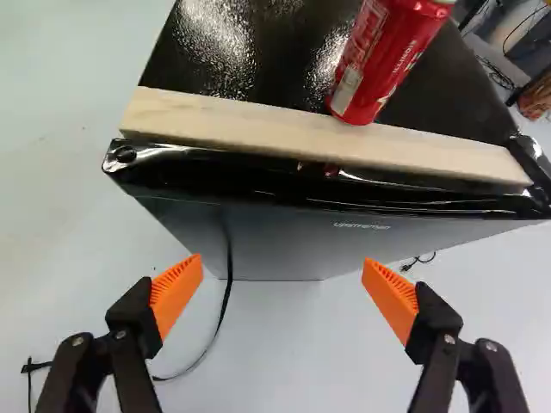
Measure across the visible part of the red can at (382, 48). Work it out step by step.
Actual span ~ 5.3 cm
Edges: (353, 28), (410, 68)
Span in pixels = sqrt((410 - 353)**2 + (68 - 28)**2) = 70 px
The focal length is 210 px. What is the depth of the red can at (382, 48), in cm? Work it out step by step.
Depth = focal length * actual span / span in pixels = 210 * 5.3 / 70 = 15.9 cm
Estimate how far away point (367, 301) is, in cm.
98.2
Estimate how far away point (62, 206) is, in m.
0.85
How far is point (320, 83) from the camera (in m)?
0.23
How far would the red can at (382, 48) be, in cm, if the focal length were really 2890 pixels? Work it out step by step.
Depth = focal length * actual span / span in pixels = 2890 * 5.3 / 70 = 218.8 cm
